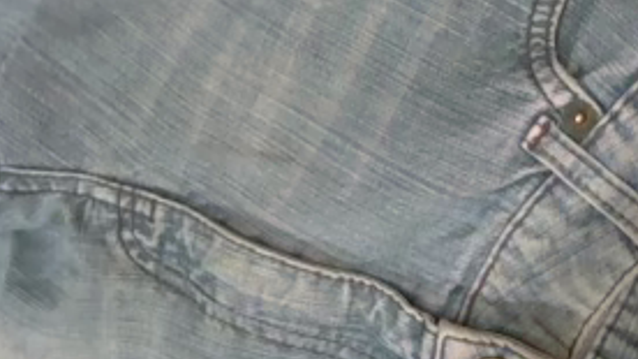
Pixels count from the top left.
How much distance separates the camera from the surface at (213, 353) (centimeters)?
Around 31 cm.

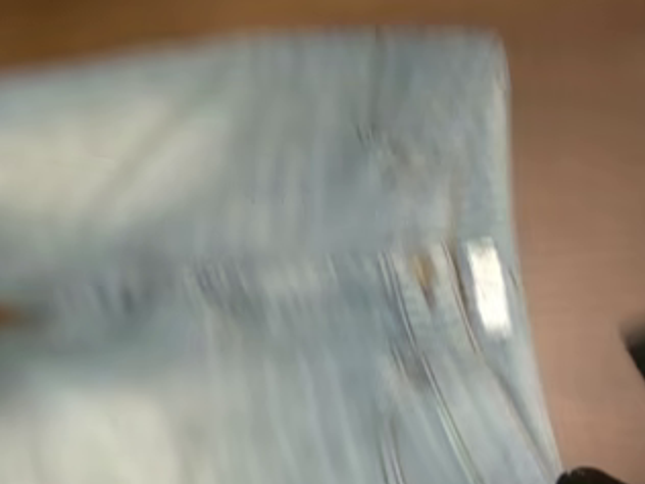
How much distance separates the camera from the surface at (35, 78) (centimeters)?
Around 61 cm.

